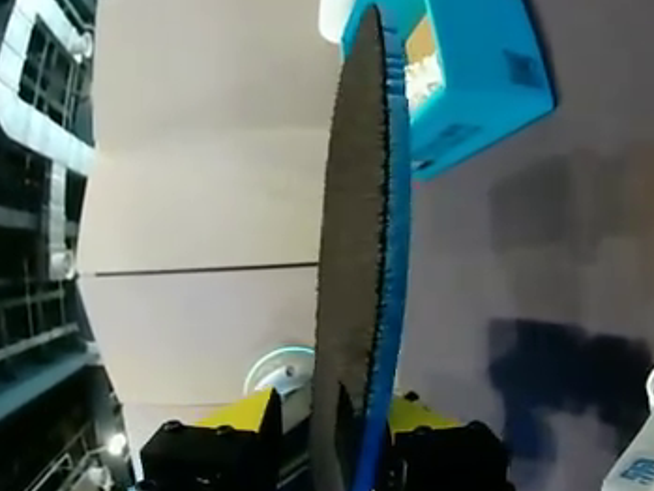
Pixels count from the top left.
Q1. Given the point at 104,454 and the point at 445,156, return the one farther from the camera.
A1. The point at 104,454.

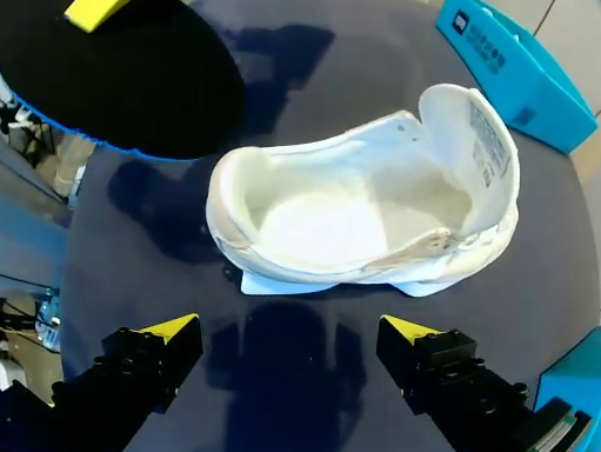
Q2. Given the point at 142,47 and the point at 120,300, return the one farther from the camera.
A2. The point at 120,300.

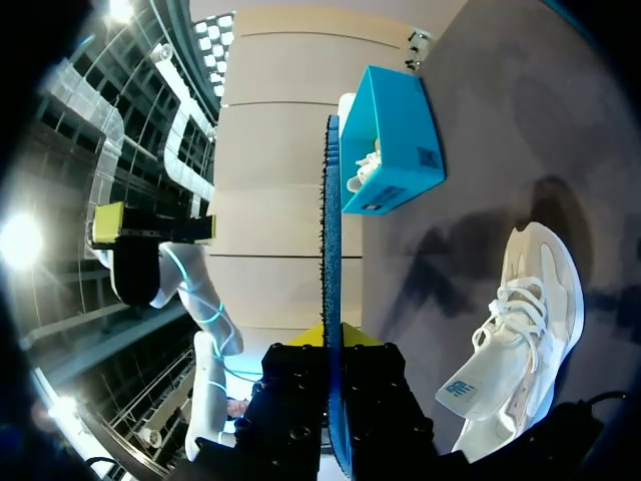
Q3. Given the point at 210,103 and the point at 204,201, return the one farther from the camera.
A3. The point at 204,201.

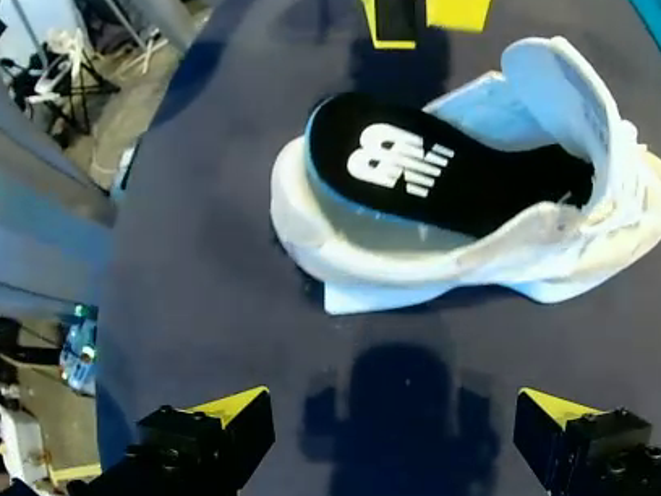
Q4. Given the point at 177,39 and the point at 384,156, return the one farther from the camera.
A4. The point at 177,39.

